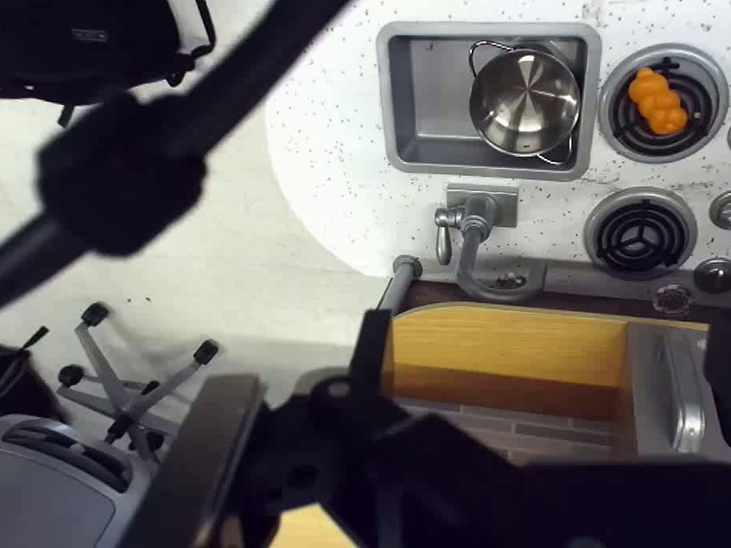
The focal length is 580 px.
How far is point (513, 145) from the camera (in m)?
0.721
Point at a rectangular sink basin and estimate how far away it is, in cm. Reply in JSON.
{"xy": [434, 141], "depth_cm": 79.8}
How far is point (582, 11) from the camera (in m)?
0.615
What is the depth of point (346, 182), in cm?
79.1
